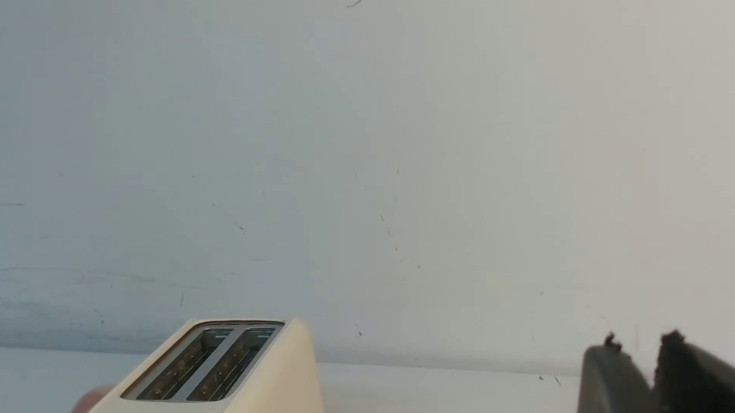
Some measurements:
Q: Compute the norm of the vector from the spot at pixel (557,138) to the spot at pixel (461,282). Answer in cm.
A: 20.4 centimetres.
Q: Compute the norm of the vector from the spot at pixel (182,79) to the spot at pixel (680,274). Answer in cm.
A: 61.5 centimetres.
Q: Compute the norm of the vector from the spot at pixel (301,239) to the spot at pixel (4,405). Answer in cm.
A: 44.7 centimetres.
